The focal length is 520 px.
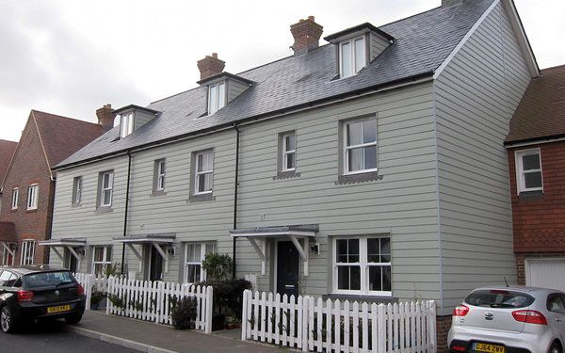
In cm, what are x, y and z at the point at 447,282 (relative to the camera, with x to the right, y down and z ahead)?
(360, 232, 1127)

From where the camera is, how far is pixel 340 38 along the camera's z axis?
15008 mm

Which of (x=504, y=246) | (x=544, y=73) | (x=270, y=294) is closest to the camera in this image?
(x=270, y=294)

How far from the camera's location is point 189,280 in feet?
56.7

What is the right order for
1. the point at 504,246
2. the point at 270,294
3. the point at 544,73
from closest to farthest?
the point at 270,294, the point at 504,246, the point at 544,73

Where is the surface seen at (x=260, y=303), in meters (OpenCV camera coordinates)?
(-0.50, 2.87, 11.68)

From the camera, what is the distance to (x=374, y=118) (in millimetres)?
13070

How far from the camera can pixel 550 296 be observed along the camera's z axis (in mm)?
9258

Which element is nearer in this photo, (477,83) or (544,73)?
(477,83)

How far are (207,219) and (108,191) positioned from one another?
6922 millimetres

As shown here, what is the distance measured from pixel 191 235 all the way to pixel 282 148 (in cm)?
452

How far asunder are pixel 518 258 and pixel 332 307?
609 cm

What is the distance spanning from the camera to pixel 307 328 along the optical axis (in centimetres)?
1063

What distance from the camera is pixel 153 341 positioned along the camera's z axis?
1153 centimetres

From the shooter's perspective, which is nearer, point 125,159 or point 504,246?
point 504,246

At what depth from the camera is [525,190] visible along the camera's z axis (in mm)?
14391

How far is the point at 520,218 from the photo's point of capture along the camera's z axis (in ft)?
46.8

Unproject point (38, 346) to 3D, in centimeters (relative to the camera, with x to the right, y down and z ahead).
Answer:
(-522, 364, 1107)

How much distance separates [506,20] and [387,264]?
9.33 m

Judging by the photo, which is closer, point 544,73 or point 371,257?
point 371,257

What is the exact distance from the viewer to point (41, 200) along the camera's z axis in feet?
84.8

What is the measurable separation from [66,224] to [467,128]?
58.5 ft

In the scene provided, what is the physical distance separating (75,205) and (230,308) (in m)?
12.0
